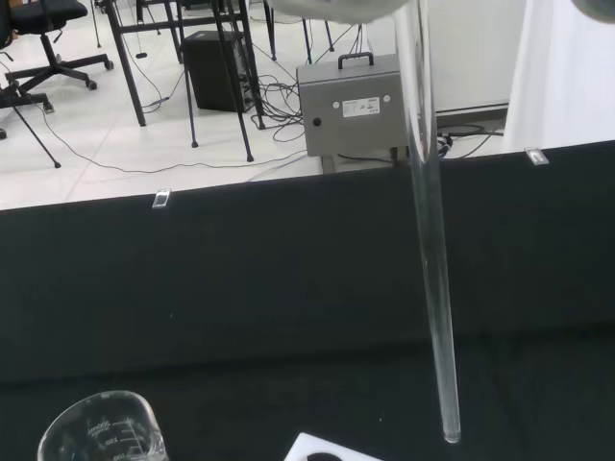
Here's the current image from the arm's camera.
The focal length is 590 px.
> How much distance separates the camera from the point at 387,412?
approx. 0.46 metres
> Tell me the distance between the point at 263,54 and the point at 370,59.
approx. 1.62 metres
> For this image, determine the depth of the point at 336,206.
approx. 0.73 metres
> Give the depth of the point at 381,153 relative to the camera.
approx. 2.48 metres
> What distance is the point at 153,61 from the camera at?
approx. 3.88 metres
